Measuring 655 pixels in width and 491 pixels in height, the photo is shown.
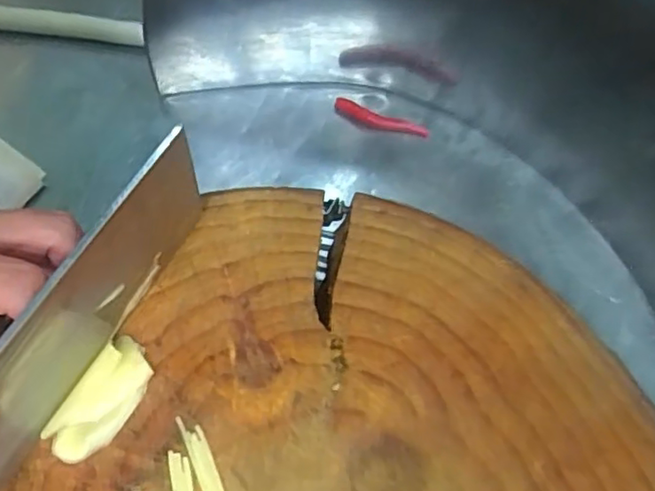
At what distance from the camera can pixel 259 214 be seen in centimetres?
33.9

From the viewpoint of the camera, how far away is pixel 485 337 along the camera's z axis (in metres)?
0.316

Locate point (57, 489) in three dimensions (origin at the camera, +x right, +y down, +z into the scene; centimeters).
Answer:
(-12.8, 11.6, 29.2)

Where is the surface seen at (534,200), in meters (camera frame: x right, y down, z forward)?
(0.158, -0.035, 0.480)

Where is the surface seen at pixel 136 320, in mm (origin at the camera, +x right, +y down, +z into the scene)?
(-99, 39, 319)

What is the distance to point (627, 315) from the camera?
0.450 meters

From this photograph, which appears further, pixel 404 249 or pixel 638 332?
pixel 638 332

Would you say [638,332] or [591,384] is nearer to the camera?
[591,384]

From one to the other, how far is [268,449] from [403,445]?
65 millimetres

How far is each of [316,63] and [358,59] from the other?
0.038 meters

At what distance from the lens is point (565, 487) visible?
29.4cm

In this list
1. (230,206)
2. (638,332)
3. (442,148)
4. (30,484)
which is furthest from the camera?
(442,148)

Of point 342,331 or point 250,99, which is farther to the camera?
point 250,99

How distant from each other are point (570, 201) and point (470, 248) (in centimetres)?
18.9

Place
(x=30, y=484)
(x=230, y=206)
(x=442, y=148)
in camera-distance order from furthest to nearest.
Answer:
(x=442, y=148)
(x=230, y=206)
(x=30, y=484)

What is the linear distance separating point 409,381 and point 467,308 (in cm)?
4.8

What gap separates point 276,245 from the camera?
334mm

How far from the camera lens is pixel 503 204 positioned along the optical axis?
47.6cm

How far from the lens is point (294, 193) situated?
344mm

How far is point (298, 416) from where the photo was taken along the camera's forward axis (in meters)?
0.306

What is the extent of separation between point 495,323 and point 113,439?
7.75 inches

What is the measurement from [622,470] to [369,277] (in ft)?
0.479

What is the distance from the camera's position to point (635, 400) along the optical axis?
30.7 centimetres
